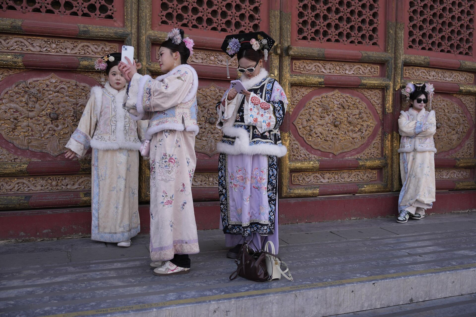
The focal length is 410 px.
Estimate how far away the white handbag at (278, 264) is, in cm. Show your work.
Edge pixels: (270, 240), (275, 279)
Actual span ≈ 28.5 cm
Apparent span = √((275 − 270)² + (279 − 240)²) = 39 px
Distance from the camera = focal length × actual span / apparent span = 410 × 28.5 / 39 = 299.6 cm
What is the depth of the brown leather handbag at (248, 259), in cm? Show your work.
Edge pixels: (246, 242), (246, 278)
Actual span ≈ 26.7 cm
Apparent span = 278 − 242 = 36 px
Distance from the camera = focal length × actual span / apparent span = 410 × 26.7 / 36 = 304.1 cm
